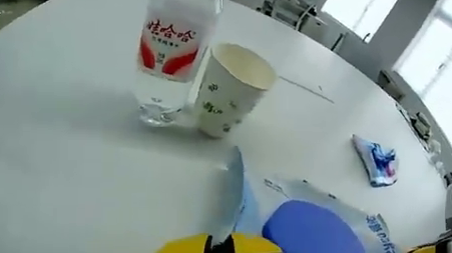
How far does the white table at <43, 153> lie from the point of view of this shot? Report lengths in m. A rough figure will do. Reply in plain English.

The distance between the lens and the white table at <43, 153> is 0.13 metres.

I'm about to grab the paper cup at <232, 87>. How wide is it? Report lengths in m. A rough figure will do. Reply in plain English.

Side to side, the width of the paper cup at <232, 87> is about 0.05 metres.

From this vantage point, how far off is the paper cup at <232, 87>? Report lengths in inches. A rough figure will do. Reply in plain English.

The paper cup at <232, 87> lies at roughly 7 inches from the camera.

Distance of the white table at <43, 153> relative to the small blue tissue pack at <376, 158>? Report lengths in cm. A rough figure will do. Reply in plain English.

The actual distance between the small blue tissue pack at <376, 158> and the white table at <43, 153> is close to 47 centimetres.

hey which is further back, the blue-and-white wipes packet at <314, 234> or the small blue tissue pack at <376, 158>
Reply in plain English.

Between the small blue tissue pack at <376, 158> and the blue-and-white wipes packet at <314, 234>, the one that lies farther from the camera is the small blue tissue pack.

